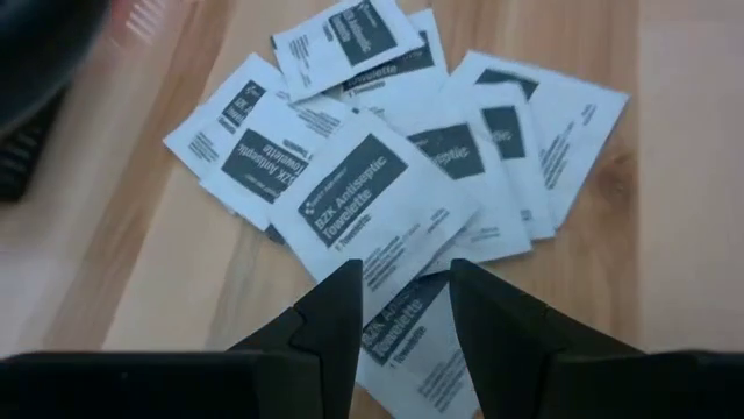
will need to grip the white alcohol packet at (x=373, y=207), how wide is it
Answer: Looks like 2.2 in.
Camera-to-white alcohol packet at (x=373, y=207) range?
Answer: Roughly 5.1 in from the viewpoint.
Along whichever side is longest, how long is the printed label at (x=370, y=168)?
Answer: Approximately 1.5 in.
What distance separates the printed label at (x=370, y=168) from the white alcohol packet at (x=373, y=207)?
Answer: Estimated: 0.6 in.
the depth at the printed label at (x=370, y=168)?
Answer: I'd say 5.3 in.
